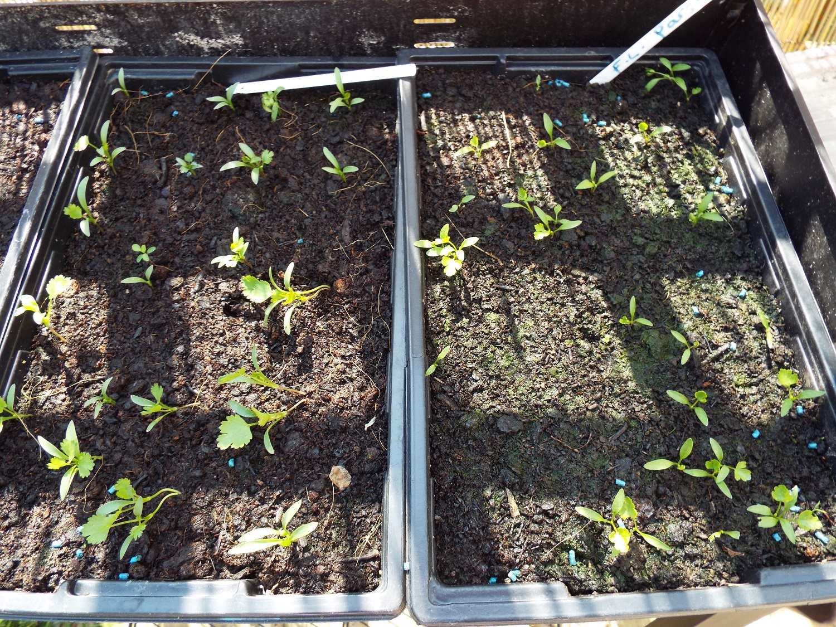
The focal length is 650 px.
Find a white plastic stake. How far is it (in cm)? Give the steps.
Pixel: (329, 78)
Endpoints: (235, 90), (416, 68)
Size in pixels = √((416 − 235)² + (90 − 68)²) = 182 px
Physical size ≈ 13.1 cm
Depth = focal length × physical size / size in pixels = 650 × 13.1 / 182 = 46.8 cm
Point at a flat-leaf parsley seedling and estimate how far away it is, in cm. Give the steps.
Pixel: (123, 515)
Endpoints: (84, 538), (170, 487)
Size in pixels = √((170 − 84)² + (538 − 487)²) = 100 px
Physical size ≈ 5.2 cm
Depth = focal length × physical size / size in pixels = 650 × 5.2 / 100 = 33.8 cm
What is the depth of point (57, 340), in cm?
40.5
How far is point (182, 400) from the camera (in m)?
0.39
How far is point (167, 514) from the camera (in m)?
0.36
